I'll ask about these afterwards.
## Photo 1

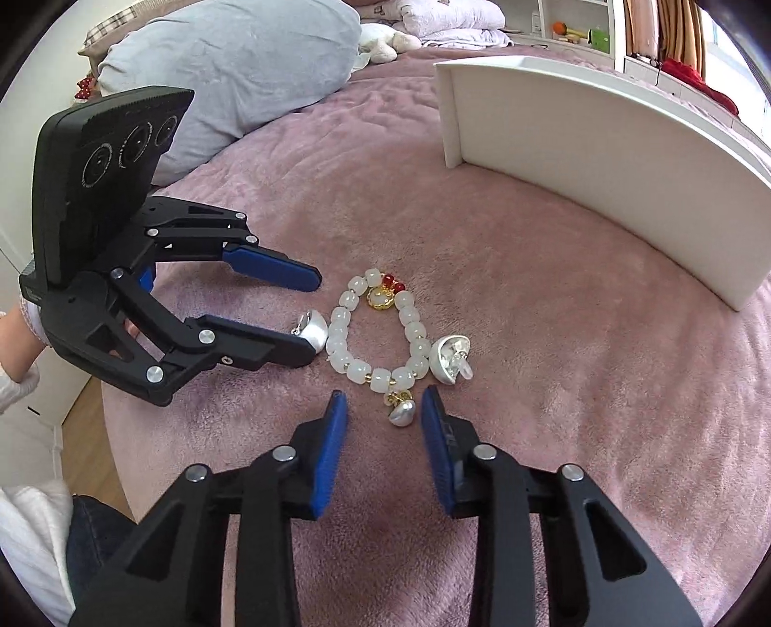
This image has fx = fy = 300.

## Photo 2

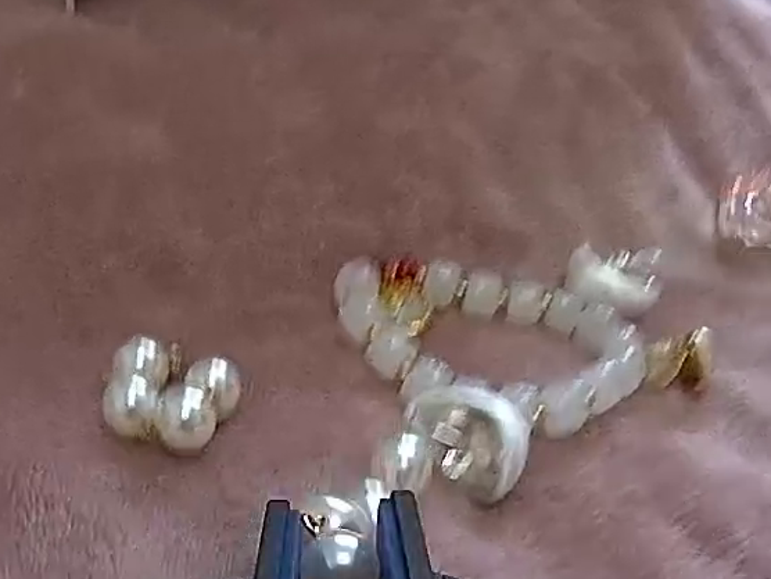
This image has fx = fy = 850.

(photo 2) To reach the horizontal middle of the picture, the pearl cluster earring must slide right.
